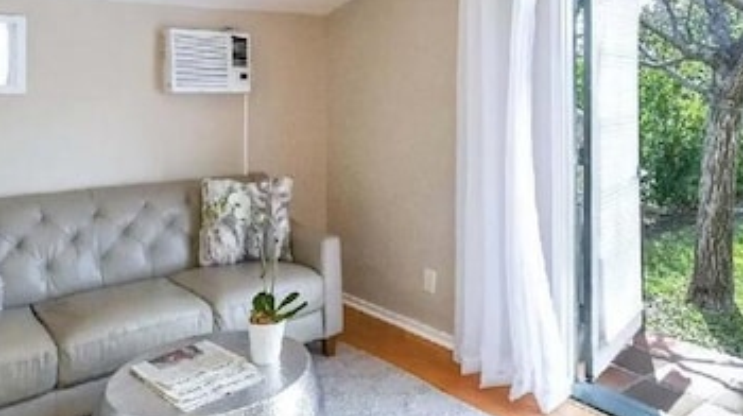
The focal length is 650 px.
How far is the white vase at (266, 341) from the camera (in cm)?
208.4
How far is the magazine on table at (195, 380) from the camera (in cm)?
198.5
